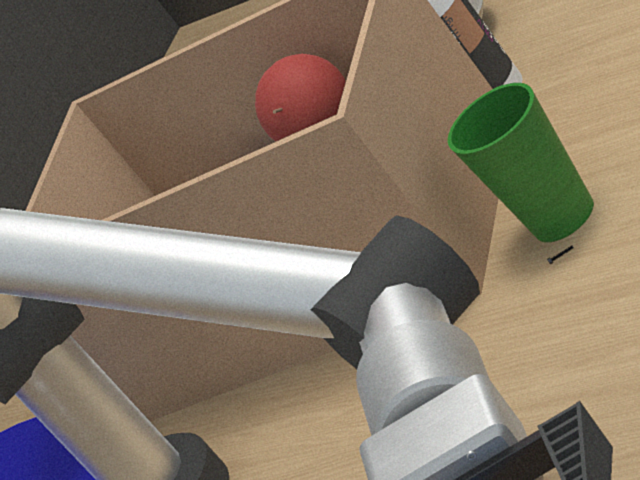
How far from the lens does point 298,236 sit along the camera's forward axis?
1.509 metres

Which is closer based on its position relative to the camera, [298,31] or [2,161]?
[298,31]

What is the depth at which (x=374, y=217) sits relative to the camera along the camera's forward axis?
1486 millimetres

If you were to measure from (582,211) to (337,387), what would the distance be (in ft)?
0.685

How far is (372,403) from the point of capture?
119.0cm

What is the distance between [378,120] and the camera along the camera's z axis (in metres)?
1.475

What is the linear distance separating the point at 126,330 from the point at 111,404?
13.1 cm

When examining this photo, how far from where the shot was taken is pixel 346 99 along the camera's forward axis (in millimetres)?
1450

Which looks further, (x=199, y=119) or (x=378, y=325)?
(x=199, y=119)

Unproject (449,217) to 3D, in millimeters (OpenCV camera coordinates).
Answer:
(88, -15, 1513)

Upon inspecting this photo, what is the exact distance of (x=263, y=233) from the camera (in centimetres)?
151.2

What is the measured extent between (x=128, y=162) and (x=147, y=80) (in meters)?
0.086

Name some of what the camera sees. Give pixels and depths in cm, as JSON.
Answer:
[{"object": "cup", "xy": [522, 161], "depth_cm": 146.1}]

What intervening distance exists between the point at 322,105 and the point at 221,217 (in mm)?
135

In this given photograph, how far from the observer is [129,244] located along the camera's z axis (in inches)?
52.17

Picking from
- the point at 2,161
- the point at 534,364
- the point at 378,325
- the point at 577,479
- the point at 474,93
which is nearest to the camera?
the point at 577,479

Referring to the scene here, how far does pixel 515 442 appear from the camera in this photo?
1132 millimetres

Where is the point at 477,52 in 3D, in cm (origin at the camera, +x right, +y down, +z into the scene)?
(11.8, -14.0, 165.9)
